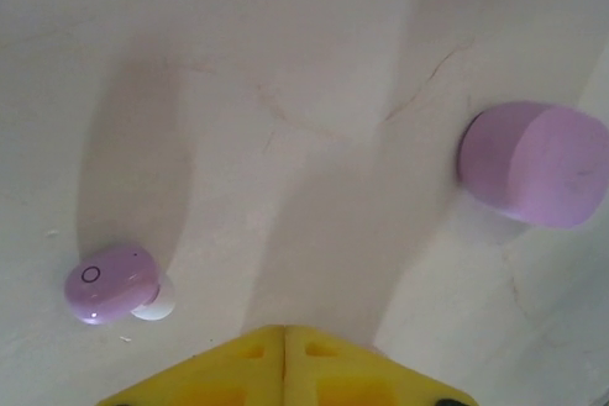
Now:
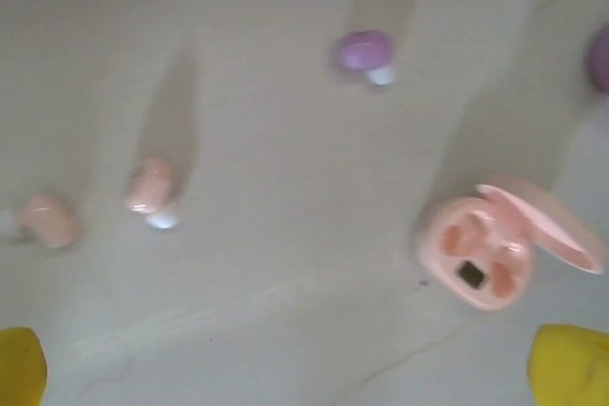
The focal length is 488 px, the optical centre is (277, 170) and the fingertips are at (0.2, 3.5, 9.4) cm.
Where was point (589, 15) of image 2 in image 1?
[459, 100]
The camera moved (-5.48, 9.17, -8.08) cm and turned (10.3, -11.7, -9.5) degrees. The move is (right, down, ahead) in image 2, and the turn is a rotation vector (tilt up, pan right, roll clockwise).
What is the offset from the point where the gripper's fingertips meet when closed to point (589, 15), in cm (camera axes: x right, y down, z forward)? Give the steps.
In image 1: (459, 100)
Lens distortion: small
Without the rotation = (459, 100) rotated by (-10.3, 11.7, 9.5) degrees = (585, 228)
Disparity in y = 228 − 15 = 213 px
Pixels from centre = 228 − 170 = 58 px
Depth = (focal length × move down − pixels from centre × move ahead) ÷ disparity = (488 × 9.17 − 58 × (-8.08)) ÷ 213 = (4474.96 − (-468.64)) ÷ 213 = 4943.6 ÷ 213 = 23.2 cm
Right of the camera ≈ 15.1 cm
Down from the camera ≈ -7.5 cm
Offset = (right, down, depth) − fingertips = (15.1, -7.5, 23.2) − (0.2, 3.5, 9.4) = (14.9, -11.0, 13.8) cm
Between the fingers? no
